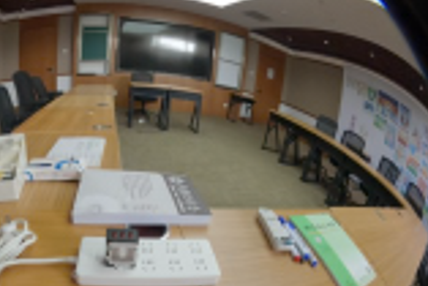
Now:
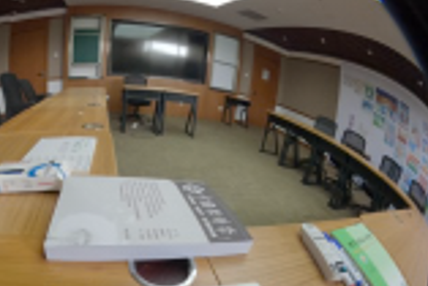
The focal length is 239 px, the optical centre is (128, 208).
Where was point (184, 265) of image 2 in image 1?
[161, 229]
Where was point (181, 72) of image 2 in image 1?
[188, 68]
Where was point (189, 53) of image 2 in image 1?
[196, 49]
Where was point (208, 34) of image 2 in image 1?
[214, 32]
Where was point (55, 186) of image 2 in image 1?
[76, 176]
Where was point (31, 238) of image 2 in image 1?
[60, 211]
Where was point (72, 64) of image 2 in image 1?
[80, 60]
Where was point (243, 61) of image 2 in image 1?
[249, 59]
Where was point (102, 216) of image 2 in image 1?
[109, 197]
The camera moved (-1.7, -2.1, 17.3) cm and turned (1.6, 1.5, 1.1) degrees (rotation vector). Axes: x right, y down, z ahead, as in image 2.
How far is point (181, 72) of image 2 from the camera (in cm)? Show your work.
In image 1: (188, 68)
Lens distortion: too large to triangulate
Estimated depth: about 471.6 cm
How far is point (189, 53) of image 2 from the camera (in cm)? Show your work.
In image 1: (196, 49)
Lens distortion: too large to triangulate
Estimated depth: about 447.4 cm
